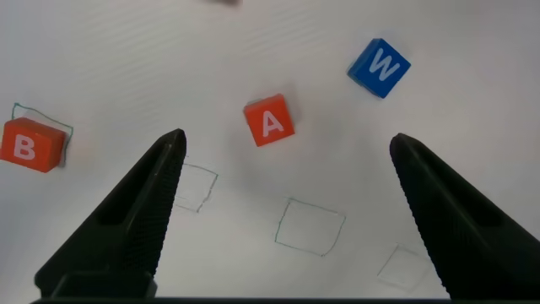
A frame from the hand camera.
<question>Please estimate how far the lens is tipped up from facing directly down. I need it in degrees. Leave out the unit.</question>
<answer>22</answer>
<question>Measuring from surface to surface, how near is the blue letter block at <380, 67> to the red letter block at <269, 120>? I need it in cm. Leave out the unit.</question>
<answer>4.8</answer>
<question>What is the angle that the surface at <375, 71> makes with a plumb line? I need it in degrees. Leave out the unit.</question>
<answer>85</answer>
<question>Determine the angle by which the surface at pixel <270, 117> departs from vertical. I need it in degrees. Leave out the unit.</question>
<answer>89</answer>
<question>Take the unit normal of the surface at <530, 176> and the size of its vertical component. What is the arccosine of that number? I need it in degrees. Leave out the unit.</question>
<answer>0</answer>
